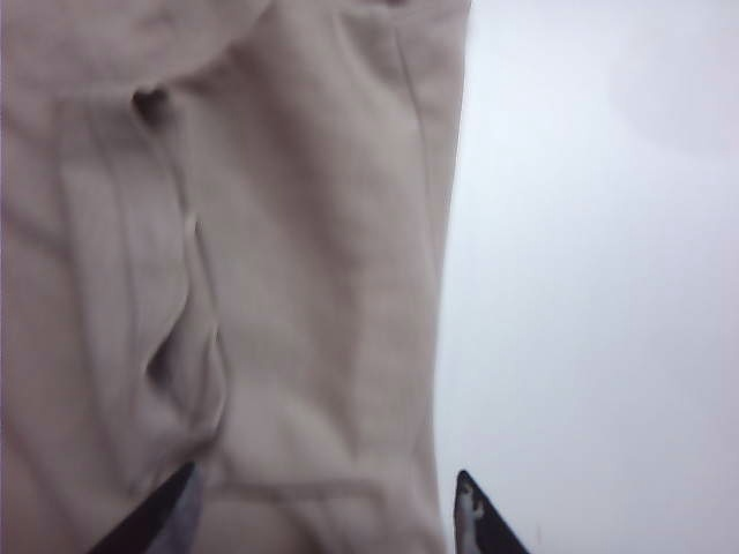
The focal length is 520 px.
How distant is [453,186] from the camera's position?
23.2 cm

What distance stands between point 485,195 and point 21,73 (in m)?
0.222

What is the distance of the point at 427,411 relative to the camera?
0.229 metres

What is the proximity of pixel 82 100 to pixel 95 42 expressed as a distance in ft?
0.091

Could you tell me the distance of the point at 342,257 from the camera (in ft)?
0.765

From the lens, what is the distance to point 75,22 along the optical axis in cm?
24.3

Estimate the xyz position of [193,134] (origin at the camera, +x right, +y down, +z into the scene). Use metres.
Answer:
(-0.083, -0.064, 0.238)

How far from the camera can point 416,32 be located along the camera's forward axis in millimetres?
233

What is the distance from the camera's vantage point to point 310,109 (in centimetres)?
23.4

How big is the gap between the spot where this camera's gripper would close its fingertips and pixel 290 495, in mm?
153

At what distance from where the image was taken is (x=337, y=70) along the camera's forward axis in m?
0.235

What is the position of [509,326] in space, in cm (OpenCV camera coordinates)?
(5.8, 2.2, 22.9)

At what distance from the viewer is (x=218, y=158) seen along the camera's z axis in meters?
0.237

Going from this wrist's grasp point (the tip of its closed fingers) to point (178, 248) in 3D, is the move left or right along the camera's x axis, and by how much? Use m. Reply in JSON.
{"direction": "left", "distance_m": 0.080}

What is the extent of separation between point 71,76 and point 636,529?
1.053 feet

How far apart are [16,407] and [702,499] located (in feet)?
1.001

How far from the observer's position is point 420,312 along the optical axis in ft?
0.755

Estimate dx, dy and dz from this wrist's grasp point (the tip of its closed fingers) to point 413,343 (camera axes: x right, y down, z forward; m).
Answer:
(0.026, -0.007, 0.134)

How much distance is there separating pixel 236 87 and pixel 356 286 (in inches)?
4.13

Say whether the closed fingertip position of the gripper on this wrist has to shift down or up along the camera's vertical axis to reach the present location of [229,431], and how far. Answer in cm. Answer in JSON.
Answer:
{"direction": "down", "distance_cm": 3.2}

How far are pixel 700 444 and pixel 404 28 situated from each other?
0.220m

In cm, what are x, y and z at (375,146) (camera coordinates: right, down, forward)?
(0.0, -5.8, 23.3)
